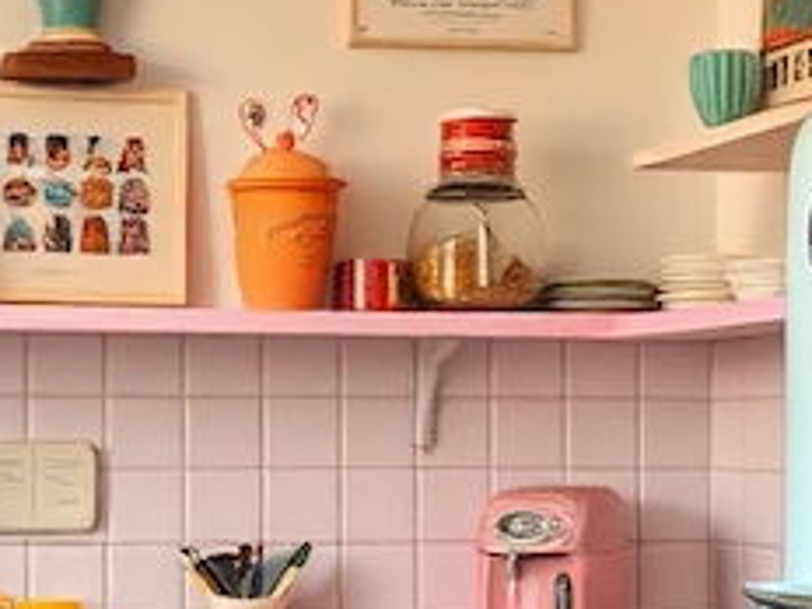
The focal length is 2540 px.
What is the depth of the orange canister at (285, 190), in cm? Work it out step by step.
Edge pixels: (297, 95), (296, 312)
True span ≈ 30.4 cm
Span in the image = sqrt((297 - 296)^2 + (312 - 95)^2) = 217 px
Depth = focal length * true span / span in the image = 2540 * 30.4 / 217 = 355.8 cm
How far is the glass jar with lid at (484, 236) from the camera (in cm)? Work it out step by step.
Edge pixels: (408, 247), (543, 246)
True span ≈ 19.5 cm
Span in the image = sqrt((543 - 408)^2 + (247 - 246)^2) = 135 px
Depth = focal length * true span / span in the image = 2540 * 19.5 / 135 = 366.9 cm
